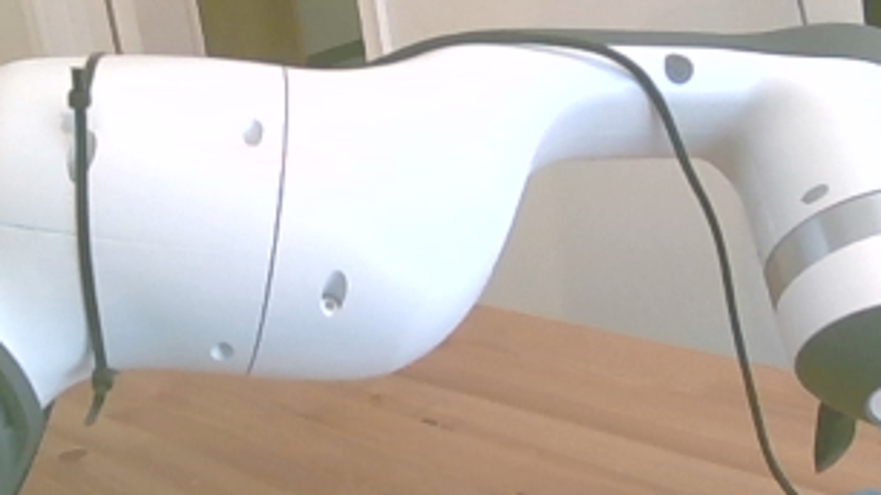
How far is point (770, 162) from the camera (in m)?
0.485
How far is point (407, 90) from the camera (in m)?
0.389
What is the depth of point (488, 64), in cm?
42.5
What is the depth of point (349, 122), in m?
0.364
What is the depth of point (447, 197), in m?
0.366
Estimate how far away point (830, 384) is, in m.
0.443
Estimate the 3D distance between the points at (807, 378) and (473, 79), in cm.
18.0
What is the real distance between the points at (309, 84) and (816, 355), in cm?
22.3
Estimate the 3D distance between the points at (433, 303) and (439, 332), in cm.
1.5
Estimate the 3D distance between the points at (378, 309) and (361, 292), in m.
0.009
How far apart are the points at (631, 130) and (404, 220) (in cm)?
16.1
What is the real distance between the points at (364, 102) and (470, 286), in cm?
7.0
